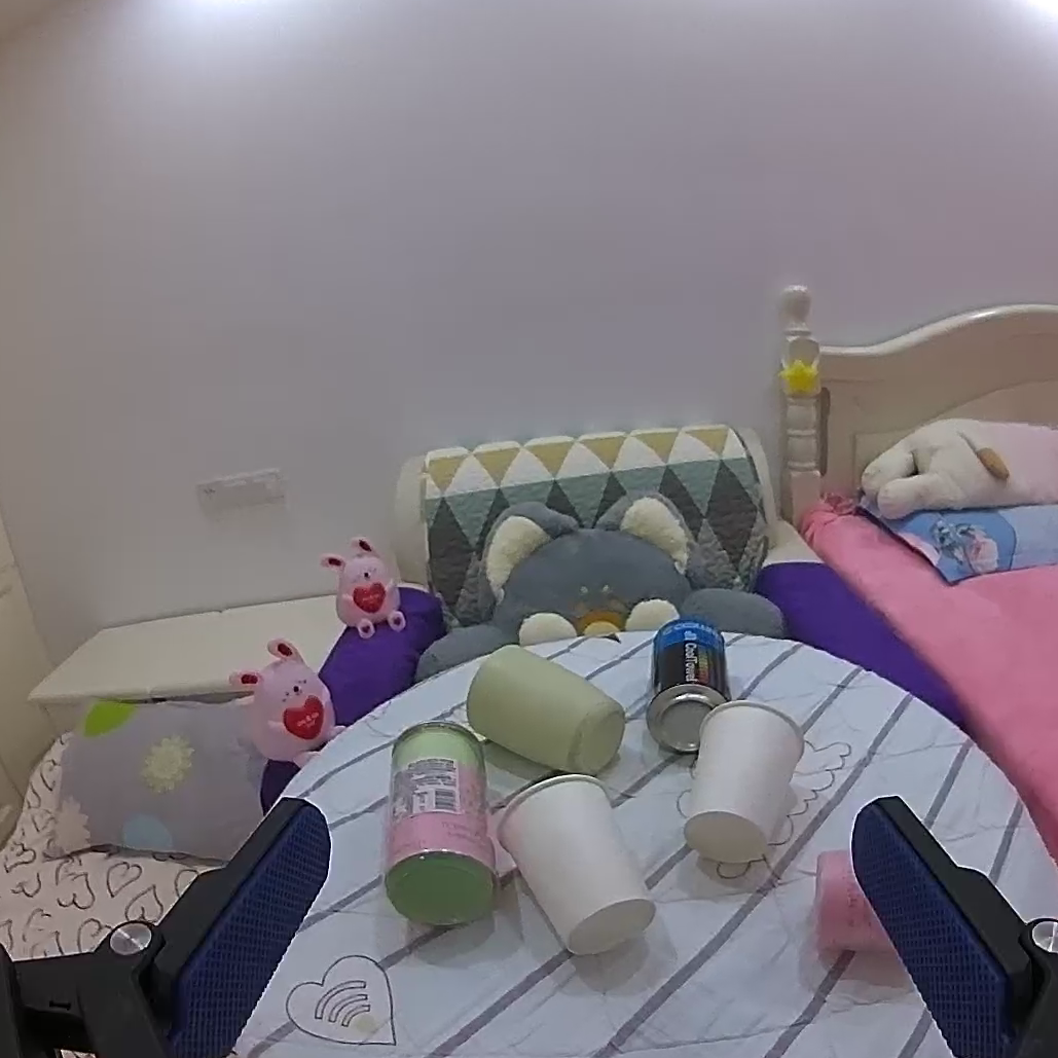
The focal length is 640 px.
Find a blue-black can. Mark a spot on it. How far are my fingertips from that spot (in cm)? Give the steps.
Where the fingertips would meet: pixel (585, 784), depth ≈ 13.1 cm
Blue-black can: pixel (689, 651), depth ≈ 48.0 cm
Ahead = object depth − fingertip depth = 48.0 − 13.1 = 34.9 cm
Right of the fingertips ≈ 7.9 cm
Down from the fingertips ≈ -1.0 cm
Straight-line distance = √(ahead² + right² + down²) = √(34.9² + 7.9² + (-1.0)²) = 35.8 cm
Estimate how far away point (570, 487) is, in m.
1.163
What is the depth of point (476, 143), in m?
0.982
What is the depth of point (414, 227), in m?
1.060
